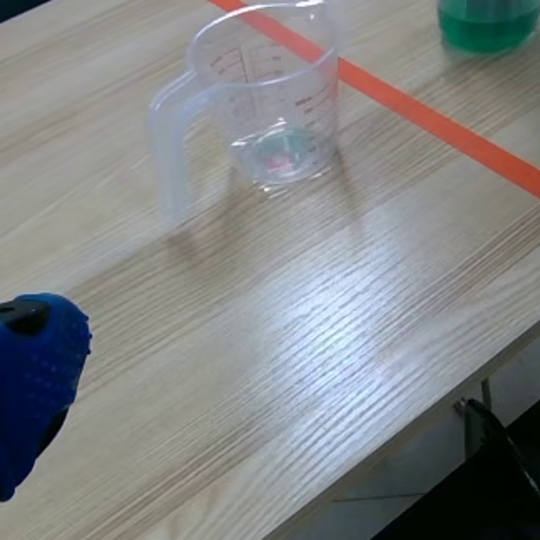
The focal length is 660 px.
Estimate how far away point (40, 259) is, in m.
0.422
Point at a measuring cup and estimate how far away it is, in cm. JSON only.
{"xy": [270, 99], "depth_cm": 37.4}
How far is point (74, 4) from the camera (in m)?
0.655
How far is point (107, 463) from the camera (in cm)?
32.2
